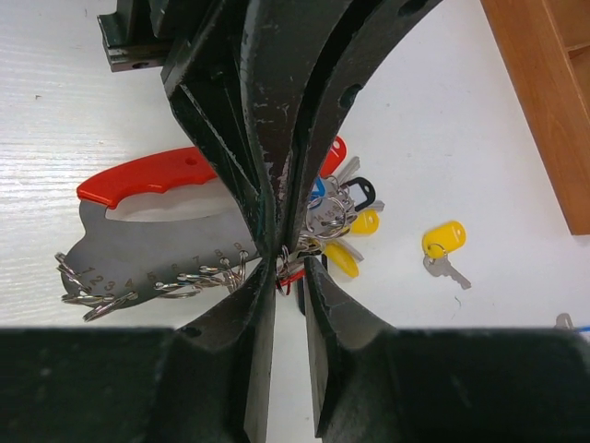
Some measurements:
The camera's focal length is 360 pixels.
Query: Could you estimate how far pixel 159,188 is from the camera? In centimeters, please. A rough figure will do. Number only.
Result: 19
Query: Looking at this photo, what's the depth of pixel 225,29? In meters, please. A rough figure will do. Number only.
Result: 0.09
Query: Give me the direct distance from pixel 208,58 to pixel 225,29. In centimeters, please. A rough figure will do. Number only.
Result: 2
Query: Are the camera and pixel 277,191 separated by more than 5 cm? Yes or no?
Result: Yes
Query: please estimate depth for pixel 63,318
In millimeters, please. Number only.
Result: 178
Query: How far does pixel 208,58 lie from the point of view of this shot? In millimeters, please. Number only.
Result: 103
